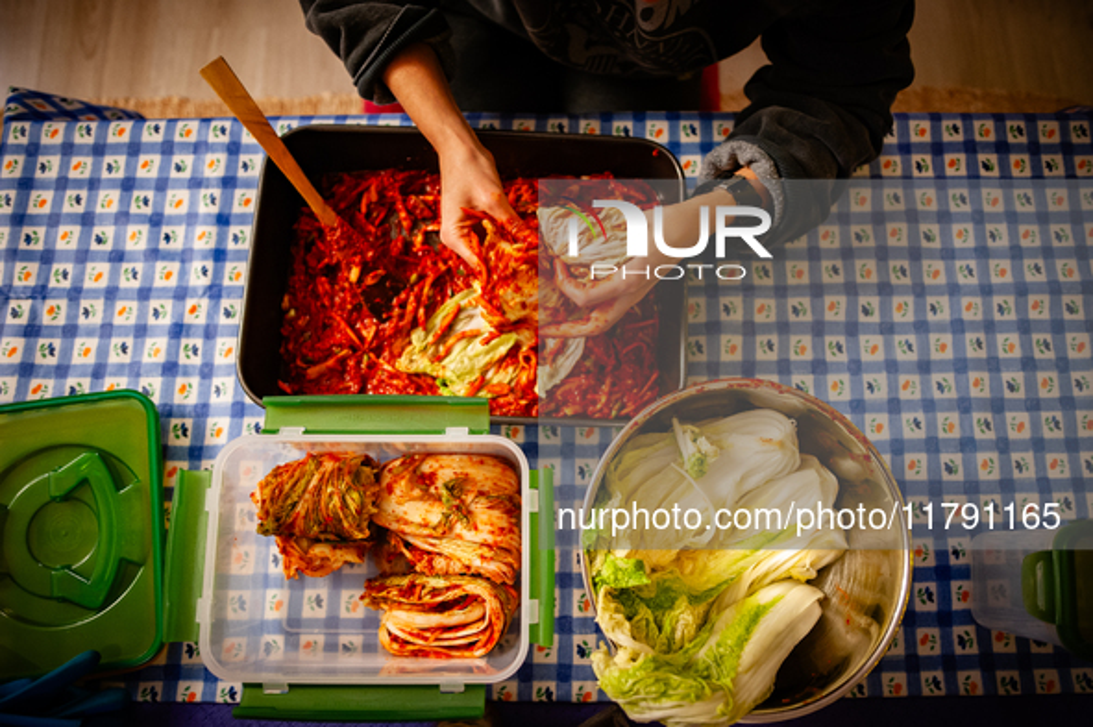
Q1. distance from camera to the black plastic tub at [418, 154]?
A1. ~71.8 cm

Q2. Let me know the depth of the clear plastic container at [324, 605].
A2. ~66.3 cm

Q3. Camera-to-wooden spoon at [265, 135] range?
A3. ~59.4 cm

